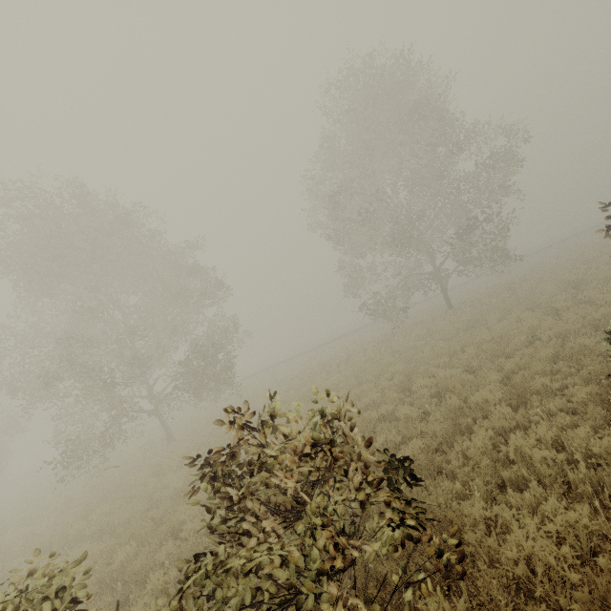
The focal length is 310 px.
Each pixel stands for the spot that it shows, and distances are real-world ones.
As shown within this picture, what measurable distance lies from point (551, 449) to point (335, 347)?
28.1 m

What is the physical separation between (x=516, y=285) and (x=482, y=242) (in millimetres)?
5520

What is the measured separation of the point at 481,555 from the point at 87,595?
4.49 meters

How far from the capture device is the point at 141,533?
7910mm

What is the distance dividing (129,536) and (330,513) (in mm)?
8039

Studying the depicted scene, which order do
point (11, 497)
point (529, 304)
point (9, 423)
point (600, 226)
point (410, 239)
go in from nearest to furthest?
1. point (529, 304)
2. point (410, 239)
3. point (11, 497)
4. point (9, 423)
5. point (600, 226)

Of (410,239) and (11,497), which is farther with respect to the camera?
(11,497)

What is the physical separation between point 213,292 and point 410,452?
58.9 feet

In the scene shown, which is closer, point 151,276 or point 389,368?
point 389,368

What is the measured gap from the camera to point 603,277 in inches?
568

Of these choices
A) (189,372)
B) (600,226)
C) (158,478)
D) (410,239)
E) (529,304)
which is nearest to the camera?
(158,478)

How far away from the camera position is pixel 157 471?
14.0m

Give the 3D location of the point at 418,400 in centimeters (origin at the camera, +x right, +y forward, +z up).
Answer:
(352, 949, -295)

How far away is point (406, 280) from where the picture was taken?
28422mm

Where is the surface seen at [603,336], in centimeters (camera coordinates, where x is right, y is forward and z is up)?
(561, 574, -58)

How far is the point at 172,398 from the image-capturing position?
1850 cm

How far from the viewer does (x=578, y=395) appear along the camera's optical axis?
598 cm

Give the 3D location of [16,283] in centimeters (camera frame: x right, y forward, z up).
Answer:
(-1644, 1739, 128)

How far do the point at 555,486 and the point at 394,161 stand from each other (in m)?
19.7

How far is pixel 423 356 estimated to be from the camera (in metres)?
14.2

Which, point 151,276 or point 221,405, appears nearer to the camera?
point 151,276

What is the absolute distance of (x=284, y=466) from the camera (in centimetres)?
359

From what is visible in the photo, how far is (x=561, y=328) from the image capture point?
9453mm
